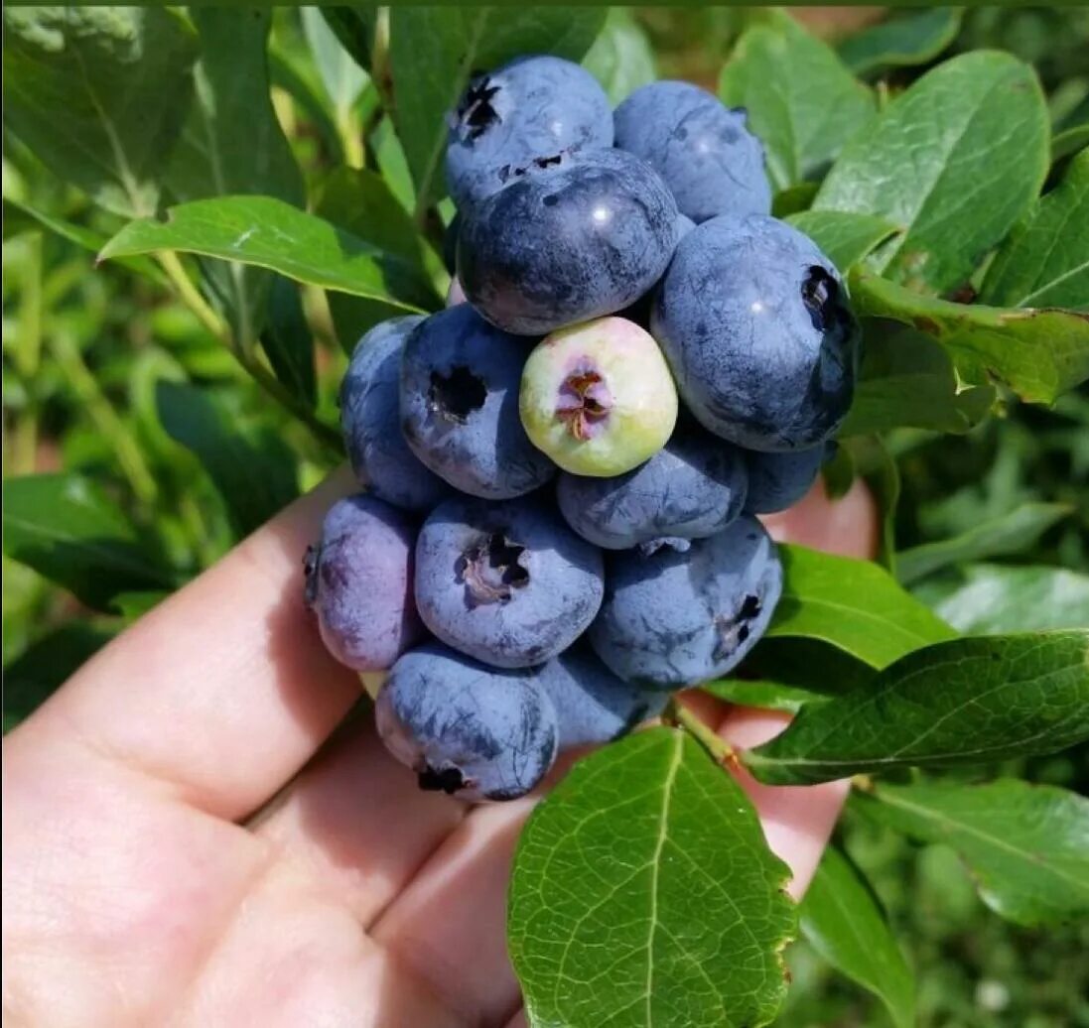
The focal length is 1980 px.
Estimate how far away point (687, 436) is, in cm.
17.0
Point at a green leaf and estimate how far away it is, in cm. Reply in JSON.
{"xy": [279, 248], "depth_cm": 18.3}
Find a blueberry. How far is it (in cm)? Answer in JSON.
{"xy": [758, 334], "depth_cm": 16.0}
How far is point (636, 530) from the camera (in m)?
0.170
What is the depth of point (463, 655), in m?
0.183
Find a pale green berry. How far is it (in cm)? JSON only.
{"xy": [598, 398], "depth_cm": 16.0}
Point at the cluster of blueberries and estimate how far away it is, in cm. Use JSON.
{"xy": [580, 433], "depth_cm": 16.2}
